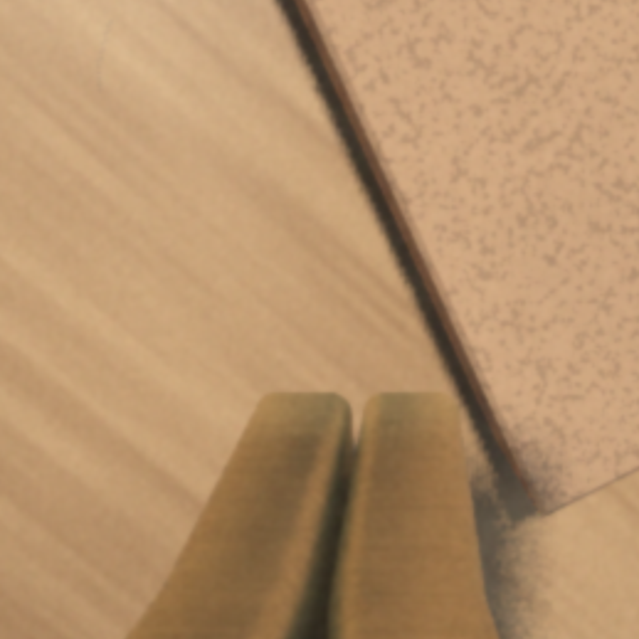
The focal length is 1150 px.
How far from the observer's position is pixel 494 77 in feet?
0.386

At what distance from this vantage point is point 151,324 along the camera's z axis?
0.501 feet

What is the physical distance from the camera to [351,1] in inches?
4.55

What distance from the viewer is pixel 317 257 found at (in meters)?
0.152

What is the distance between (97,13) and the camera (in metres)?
0.145

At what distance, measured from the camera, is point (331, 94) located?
14.7cm
